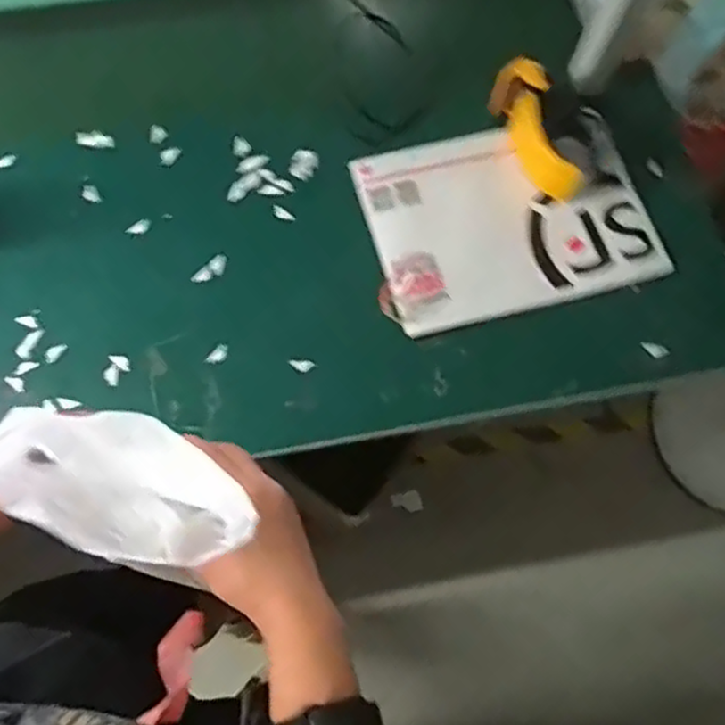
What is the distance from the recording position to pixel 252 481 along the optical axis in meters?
0.489

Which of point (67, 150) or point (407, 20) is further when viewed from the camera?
point (407, 20)

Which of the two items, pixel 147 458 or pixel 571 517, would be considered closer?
pixel 147 458

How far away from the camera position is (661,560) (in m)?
1.405

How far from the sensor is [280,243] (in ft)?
2.810

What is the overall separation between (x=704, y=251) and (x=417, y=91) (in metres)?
0.582

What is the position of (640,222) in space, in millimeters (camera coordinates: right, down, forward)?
(331, -167, 845)

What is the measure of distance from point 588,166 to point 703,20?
395 mm

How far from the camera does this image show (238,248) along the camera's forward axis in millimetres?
844

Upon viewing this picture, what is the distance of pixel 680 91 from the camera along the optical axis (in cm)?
110.2

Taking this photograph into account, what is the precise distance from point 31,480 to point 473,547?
1.167 meters

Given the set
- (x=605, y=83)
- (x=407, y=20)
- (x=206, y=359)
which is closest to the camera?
(x=206, y=359)

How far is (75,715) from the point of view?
17.29 inches

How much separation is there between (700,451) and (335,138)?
1.019 m

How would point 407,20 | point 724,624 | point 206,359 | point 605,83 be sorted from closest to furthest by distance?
point 206,359, point 605,83, point 407,20, point 724,624

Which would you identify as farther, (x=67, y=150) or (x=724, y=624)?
(x=724, y=624)

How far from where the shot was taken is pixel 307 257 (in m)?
0.861

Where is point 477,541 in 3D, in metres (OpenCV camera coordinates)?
(0.237, 0.370, 1.449)

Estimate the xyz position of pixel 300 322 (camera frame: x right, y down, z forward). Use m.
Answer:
(-0.074, -0.048, 0.847)

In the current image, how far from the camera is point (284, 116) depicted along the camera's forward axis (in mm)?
868

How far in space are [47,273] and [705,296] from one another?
2.566 ft

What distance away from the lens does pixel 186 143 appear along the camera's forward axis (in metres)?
0.868

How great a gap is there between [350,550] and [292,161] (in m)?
0.879
